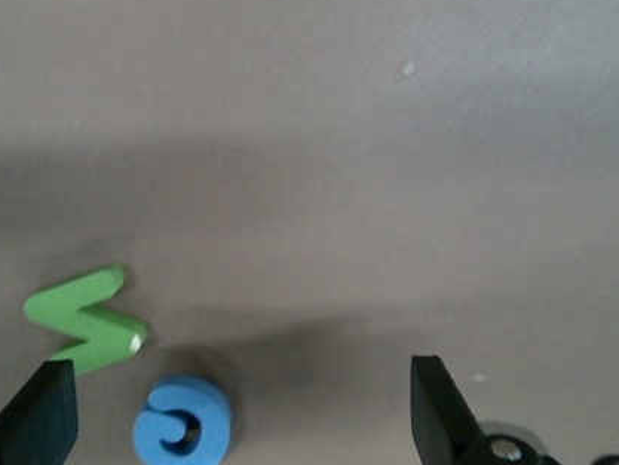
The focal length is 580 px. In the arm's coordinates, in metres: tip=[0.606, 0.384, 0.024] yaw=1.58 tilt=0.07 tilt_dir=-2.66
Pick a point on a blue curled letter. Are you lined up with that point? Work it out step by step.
Blue curled letter: at (181, 428)
Spot straight below the gripper: (250, 333)
Offset right in the picture ≈ -0.022 m
Offset up in the picture ≈ -0.029 m
Picture right, in the arm's axes = (cos(yaw), sin(yaw)) = (cos(1.58), sin(1.58)) = (-0.009, 1.000)
Picture up, in the arm's axes = (-sin(yaw), cos(yaw)) = (-1.000, -0.009)
Move = offset right * picture right + offset up * picture up = -0.022 * (-0.009, 1.000) + (-0.029) * (-1.000, -0.009) = (0.029, -0.022) m
New position = tip + move = (0.606, 0.384) + (0.029, -0.022) = (0.635, 0.362) m
Length of the move = sqrt(0.029^2 + (-0.022)^2) = 0.036 m
Lined up (within 0.02 m)? 0.036 >= 0.02, so no
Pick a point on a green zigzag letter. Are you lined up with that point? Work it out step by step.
Green zigzag letter: at (86, 317)
Spot straight below the gripper: (250, 333)
Offset right in the picture ≈ -0.052 m
Offset up in the picture ≈ 0.008 m
Picture right, in the arm's axes = (cos(yaw), sin(yaw)) = (cos(1.58), sin(1.58)) = (-0.009, 1.000)
Picture up, in the arm's axes = (-sin(yaw), cos(yaw)) = (-1.000, -0.009)
Move = offset right * picture right + offset up * picture up = -0.052 * (-0.009, 1.000) + 0.008 * (-1.000, -0.009) = (-0.008, -0.052) m
New position = tip + move = (0.606, 0.384) + (-0.008, -0.052) = (0.598, 0.332) m
Length of the move = sqrt((-0.008)^2 + (-0.052)^2) = 0.053 m
Lined up (within 0.02 m)? 0.053 >= 0.02, so no
